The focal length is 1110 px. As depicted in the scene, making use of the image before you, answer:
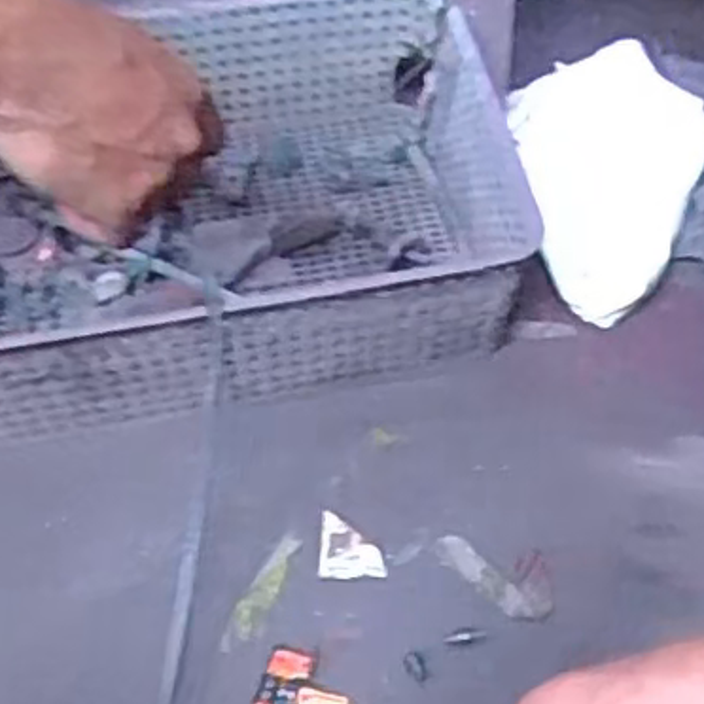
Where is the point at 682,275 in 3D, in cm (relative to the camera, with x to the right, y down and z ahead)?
(21.5, -5.0, 70.8)

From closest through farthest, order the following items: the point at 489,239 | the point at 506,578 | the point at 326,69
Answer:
the point at 506,578 → the point at 489,239 → the point at 326,69

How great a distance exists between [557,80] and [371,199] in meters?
0.190

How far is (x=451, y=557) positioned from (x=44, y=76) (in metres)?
0.302

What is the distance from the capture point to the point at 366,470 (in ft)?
2.058

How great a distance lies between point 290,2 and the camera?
751 millimetres

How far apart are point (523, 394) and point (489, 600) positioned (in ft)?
0.456

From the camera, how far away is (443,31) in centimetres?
74.1

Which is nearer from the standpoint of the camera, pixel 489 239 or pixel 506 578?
pixel 506 578

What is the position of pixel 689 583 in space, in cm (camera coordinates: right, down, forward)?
(18.1, 12.4, 57.2)

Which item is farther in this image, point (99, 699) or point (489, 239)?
point (489, 239)

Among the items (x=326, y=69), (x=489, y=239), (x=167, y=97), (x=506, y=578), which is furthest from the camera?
(x=326, y=69)

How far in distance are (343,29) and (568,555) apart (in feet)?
1.268

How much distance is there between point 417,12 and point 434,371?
0.249m

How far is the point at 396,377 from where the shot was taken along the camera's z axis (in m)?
0.662

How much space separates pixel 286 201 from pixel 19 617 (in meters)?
0.321

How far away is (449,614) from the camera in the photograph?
1.859ft

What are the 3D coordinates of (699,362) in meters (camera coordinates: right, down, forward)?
(0.215, 0.006, 0.669)

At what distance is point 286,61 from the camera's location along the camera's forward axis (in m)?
0.778

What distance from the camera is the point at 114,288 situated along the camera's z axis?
0.696 m

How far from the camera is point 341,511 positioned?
24.00 inches

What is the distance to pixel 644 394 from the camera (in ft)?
2.155

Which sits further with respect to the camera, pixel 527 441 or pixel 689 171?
pixel 689 171
